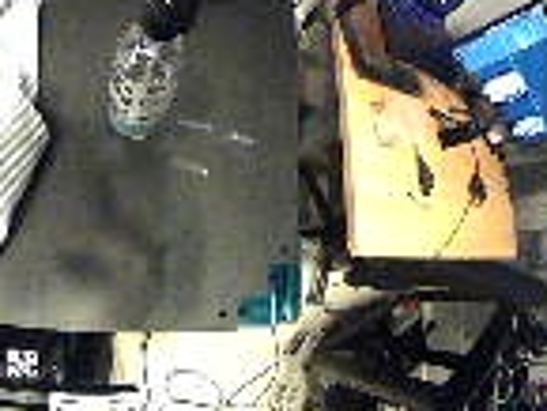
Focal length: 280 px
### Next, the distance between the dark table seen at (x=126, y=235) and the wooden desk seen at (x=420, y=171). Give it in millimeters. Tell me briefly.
Around 675 mm.

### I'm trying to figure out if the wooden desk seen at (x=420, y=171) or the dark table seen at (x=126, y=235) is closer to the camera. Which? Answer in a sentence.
The nearer one is the dark table.

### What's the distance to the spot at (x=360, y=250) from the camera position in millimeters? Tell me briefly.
Roughly 515 mm.

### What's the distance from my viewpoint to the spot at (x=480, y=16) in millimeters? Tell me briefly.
Depth: 668 mm.

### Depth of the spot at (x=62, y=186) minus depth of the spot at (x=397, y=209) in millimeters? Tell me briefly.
Just about -318 mm.

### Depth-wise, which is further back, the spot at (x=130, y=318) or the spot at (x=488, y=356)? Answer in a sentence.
The spot at (x=488, y=356) is farther.

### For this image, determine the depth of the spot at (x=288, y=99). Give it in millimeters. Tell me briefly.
Around 483 mm.

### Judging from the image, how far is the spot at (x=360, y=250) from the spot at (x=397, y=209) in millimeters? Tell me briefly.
About 163 mm.

